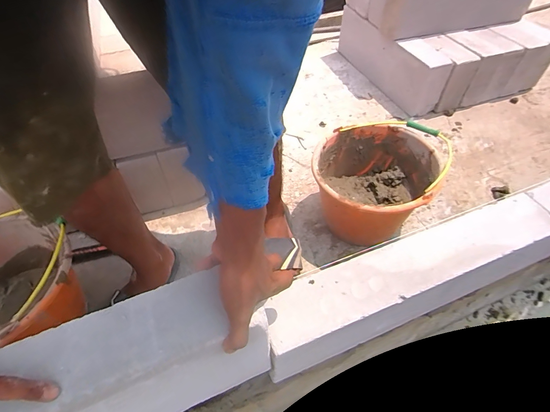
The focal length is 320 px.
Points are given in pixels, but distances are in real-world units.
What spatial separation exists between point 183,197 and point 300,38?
77.8 cm

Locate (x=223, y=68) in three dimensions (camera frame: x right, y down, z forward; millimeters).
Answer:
(-38, -99, 233)

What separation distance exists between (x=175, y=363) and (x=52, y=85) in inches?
14.07

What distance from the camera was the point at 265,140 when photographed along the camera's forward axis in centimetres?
27.5

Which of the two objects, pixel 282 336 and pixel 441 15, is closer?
pixel 282 336

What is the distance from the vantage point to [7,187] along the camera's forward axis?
0.388 m

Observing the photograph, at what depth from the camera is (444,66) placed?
3.693 feet

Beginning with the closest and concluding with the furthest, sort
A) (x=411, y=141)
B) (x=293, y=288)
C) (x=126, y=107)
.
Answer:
(x=293, y=288), (x=126, y=107), (x=411, y=141)

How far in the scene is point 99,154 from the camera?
0.499 meters

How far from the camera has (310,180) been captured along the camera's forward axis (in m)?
1.036

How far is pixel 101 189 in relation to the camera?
1.699 feet

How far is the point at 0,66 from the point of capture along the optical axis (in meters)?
0.333

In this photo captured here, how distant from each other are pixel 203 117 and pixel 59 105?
0.803ft

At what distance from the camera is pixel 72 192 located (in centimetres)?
46.3

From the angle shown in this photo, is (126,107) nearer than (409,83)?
Yes

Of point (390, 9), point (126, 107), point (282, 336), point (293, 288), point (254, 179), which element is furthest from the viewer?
point (390, 9)

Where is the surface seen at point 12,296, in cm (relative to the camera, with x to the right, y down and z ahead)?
(-56.6, 19.6, 67.7)

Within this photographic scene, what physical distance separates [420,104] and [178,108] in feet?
3.748

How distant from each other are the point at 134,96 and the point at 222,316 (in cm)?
53.2

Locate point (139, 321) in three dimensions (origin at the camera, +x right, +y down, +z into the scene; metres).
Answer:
(-0.166, 0.141, 0.389)

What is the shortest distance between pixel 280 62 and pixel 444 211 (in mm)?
863

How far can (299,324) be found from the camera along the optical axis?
0.501 m

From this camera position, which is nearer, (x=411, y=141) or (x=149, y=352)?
(x=149, y=352)
